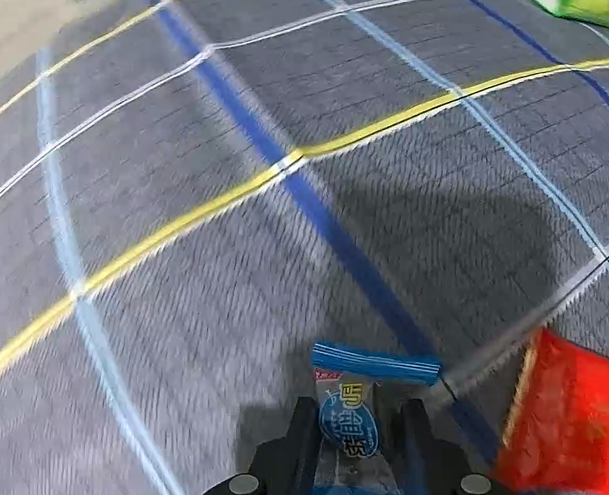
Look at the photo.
Query: Depth of the plaid tablecloth at pixel column 237, row 236 from the viewer?
Result: Roughly 15.5 centimetres from the viewpoint.
Query: What's the length of the vector from the red snack packet at pixel column 599, row 426 to the plaid tablecloth at pixel column 237, row 236?
Result: Roughly 15.7 centimetres.
Query: Any idea how far the spot at pixel column 226, row 336 is from the spot at pixel column 538, row 257?
Result: I get 12.9 centimetres.
Query: camera to the spot at pixel column 550, row 462 distance pls
Result: It's 9.6 centimetres away.
